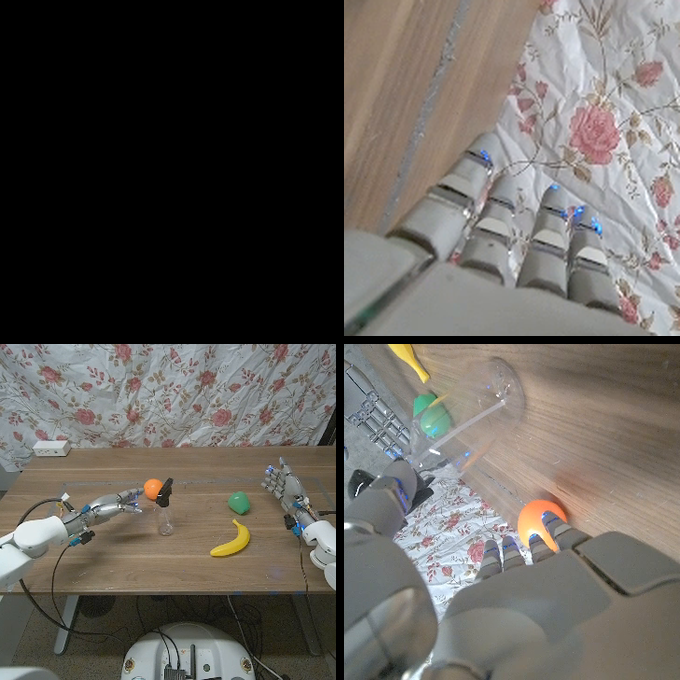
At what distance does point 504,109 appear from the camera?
0.589 m

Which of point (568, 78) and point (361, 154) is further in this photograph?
point (568, 78)

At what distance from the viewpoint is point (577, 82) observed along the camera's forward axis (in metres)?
0.580

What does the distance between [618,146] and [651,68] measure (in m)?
0.119

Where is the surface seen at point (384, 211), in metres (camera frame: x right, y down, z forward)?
(-0.095, 0.033, 0.323)

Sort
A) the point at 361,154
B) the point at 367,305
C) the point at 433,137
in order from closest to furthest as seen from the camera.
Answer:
1. the point at 367,305
2. the point at 361,154
3. the point at 433,137

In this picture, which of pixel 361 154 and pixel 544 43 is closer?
pixel 361 154

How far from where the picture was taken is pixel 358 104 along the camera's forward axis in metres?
0.243

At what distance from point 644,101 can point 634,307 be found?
0.289 metres

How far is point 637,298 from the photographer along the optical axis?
0.549 meters

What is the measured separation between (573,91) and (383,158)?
0.355 m

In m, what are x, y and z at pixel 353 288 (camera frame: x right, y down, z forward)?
(-0.026, 0.019, 0.070)

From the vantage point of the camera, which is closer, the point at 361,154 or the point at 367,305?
the point at 367,305

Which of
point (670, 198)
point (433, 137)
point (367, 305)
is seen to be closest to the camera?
point (367, 305)

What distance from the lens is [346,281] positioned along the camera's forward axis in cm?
7.1

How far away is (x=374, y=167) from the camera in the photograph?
0.284m

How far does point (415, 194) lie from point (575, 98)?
29.8 centimetres

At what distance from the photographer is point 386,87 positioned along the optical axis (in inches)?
10.37

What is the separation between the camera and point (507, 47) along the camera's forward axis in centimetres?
49.9

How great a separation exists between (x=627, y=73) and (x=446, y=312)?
56.0cm

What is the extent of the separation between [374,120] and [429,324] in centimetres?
21.6

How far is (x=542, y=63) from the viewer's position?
23.06 inches

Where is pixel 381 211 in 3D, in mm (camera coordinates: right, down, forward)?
(-95, 32, 318)
